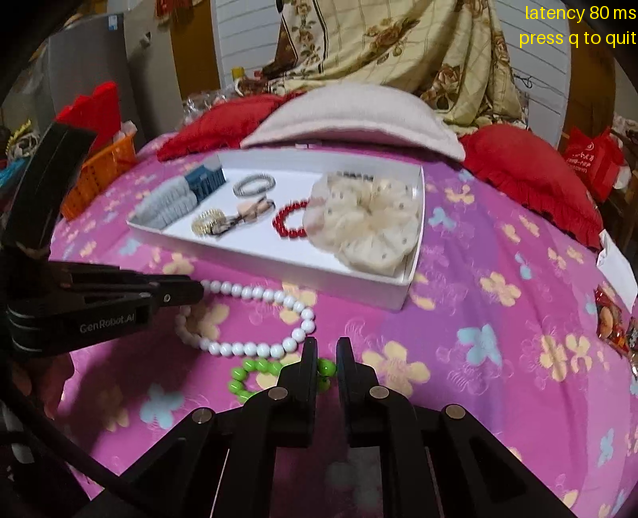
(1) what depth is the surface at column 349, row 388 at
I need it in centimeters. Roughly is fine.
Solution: ~8 cm.
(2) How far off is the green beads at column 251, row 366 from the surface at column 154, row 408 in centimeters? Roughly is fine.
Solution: ~9 cm.
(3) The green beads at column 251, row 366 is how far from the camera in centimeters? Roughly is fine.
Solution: ~15 cm.
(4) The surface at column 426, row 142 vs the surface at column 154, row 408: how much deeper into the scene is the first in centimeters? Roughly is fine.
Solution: ~20 cm.
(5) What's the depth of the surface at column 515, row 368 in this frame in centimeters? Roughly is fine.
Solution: ~13 cm.
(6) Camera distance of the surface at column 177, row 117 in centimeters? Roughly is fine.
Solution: ~113 cm.
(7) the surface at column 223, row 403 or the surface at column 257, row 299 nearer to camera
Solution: The surface at column 223, row 403.
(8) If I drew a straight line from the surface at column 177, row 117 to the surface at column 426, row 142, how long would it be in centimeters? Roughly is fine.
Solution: ~162 cm.
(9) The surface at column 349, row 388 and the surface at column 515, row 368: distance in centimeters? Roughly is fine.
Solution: ~15 cm.
